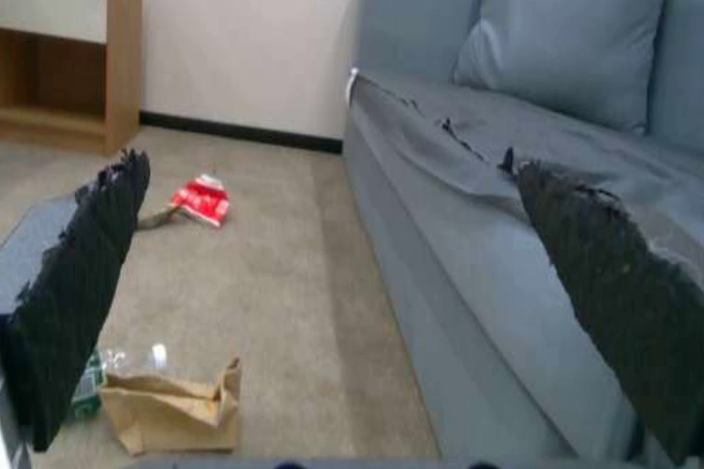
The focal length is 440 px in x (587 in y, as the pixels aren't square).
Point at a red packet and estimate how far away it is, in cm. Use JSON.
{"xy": [201, 199], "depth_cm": 116.4}
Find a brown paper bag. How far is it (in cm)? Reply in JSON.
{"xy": [155, 412], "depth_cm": 55.8}
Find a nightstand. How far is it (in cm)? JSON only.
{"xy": [61, 26], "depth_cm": 134.8}
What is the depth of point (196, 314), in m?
0.816
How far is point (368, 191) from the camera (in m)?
1.130
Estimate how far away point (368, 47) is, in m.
1.605
